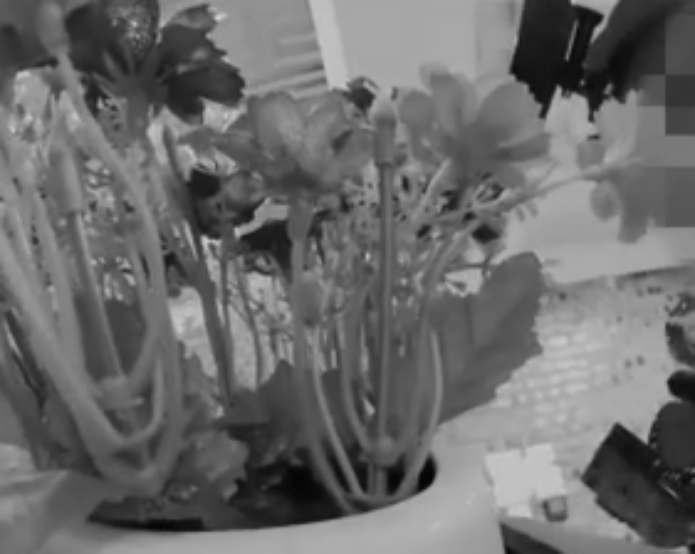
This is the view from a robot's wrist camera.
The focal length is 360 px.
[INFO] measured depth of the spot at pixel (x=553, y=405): 1.51 meters
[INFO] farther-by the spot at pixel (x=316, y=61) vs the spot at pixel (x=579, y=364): 2.33 meters
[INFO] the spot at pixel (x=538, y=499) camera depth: 1.25 meters
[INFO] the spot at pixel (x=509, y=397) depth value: 1.55 meters
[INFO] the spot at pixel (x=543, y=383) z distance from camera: 1.58 meters
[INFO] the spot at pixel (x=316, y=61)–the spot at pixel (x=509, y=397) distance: 3.88 meters
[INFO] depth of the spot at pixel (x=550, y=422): 1.46 meters
